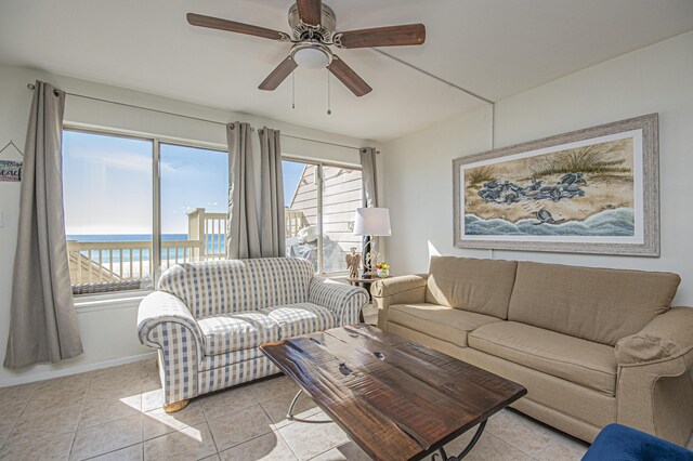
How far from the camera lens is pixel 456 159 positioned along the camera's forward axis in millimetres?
3535

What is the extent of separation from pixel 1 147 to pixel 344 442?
3.30 meters

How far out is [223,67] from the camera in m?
2.49

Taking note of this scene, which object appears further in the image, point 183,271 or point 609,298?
point 183,271

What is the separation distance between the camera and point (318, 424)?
1939 mm

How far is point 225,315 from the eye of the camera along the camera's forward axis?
8.79 ft

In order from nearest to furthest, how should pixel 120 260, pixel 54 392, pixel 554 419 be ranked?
pixel 554 419 → pixel 54 392 → pixel 120 260

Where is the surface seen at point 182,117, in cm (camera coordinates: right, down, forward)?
(-165, -114, 316)

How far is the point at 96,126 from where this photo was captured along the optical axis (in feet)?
9.13

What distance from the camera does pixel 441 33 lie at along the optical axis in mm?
2066

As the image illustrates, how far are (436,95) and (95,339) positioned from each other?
3793mm

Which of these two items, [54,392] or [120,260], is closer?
[54,392]

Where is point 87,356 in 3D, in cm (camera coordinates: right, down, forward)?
(-222, 108, 270)

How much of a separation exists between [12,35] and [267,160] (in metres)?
2.00

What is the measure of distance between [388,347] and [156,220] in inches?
101

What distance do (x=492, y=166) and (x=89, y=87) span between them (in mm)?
3758

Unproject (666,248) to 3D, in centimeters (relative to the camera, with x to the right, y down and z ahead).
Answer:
(219, 12, 216)

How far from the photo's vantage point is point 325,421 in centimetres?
197

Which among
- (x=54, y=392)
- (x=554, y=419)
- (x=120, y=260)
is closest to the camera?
(x=554, y=419)

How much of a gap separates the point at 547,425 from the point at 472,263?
1435mm

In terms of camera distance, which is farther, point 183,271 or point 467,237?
point 467,237

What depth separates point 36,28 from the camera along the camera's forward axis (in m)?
2.02

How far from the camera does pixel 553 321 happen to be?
2.34m
